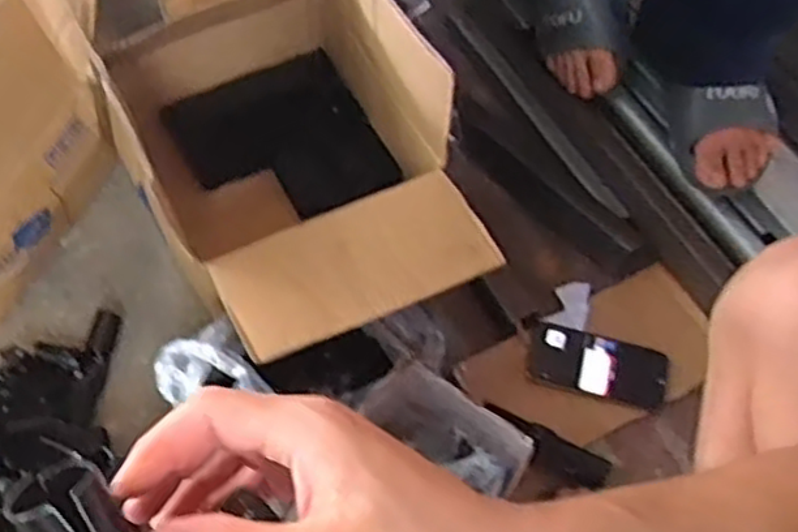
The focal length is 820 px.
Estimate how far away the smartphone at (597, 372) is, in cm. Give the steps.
Opposite edges: (527, 349), (667, 385)
Physical size across the line of sight ≈ 15.4 cm
Size in pixels = √((667 − 527)² + (385 − 349)²) = 145 px
Distance = focal length × physical size ÷ size in pixels = 820 × 15.4 ÷ 145 = 87.1 cm
